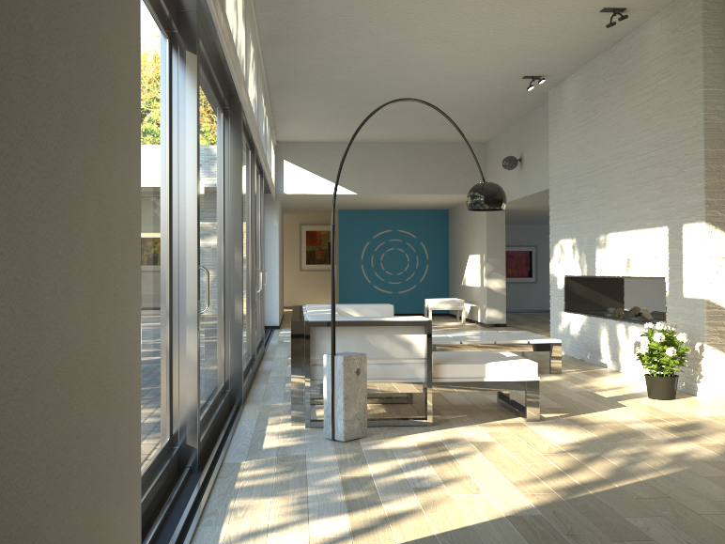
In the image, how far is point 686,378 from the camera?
21.0 feet

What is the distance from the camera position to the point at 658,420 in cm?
525

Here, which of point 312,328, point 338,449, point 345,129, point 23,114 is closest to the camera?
point 23,114

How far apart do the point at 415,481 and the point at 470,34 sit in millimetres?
4819

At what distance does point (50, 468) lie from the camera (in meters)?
1.31

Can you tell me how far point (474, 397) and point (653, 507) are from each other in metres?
2.88

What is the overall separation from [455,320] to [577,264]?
6046 mm

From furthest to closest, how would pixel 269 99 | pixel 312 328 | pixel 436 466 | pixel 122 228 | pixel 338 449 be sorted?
1. pixel 269 99
2. pixel 312 328
3. pixel 338 449
4. pixel 436 466
5. pixel 122 228

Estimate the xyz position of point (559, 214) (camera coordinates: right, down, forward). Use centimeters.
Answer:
(222, -65, 943)

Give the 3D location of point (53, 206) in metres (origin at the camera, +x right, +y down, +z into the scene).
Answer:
(-0.50, -0.11, 1.33)

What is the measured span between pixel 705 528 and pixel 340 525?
1.34 m

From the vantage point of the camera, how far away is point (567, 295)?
30.6ft

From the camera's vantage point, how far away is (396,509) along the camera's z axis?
3.32 meters

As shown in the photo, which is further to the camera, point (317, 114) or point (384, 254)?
point (384, 254)

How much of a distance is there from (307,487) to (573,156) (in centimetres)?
624

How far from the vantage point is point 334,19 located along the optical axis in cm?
693

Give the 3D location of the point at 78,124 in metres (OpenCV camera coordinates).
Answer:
(-0.51, -0.26, 1.48)

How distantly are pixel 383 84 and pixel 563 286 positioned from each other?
3.04m

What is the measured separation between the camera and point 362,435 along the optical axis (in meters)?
4.72

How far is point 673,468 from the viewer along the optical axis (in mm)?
3992

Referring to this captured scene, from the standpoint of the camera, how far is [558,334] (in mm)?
9506

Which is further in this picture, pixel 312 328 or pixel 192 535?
pixel 312 328
